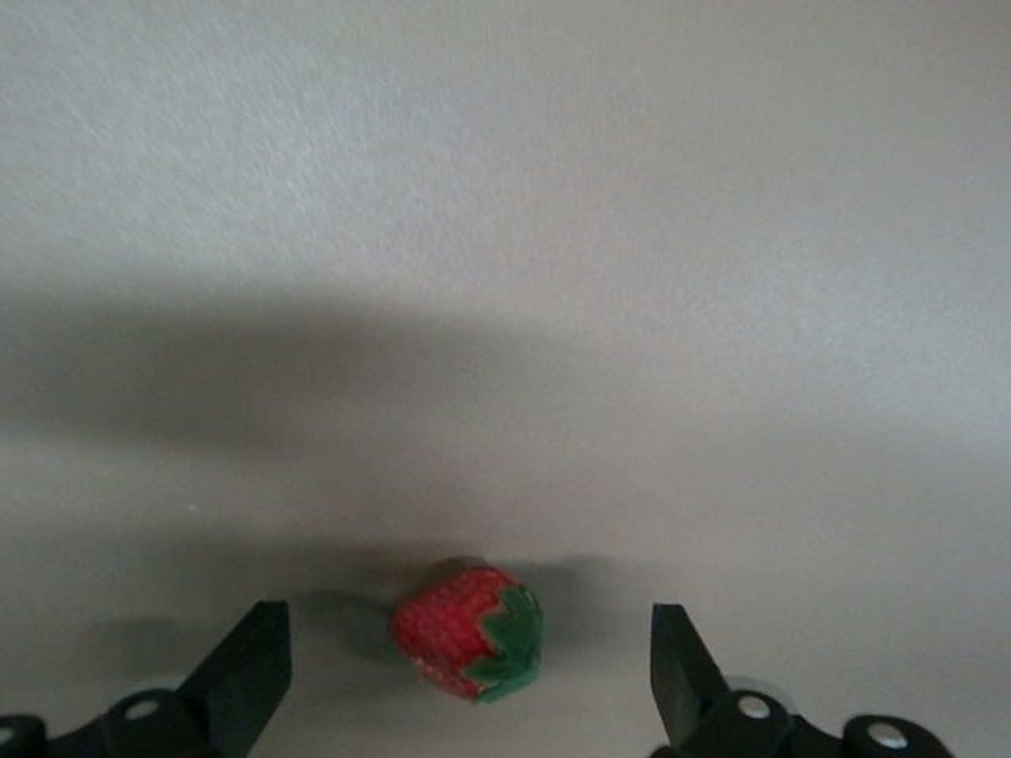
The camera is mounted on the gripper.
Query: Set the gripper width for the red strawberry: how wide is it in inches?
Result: 1.3 in
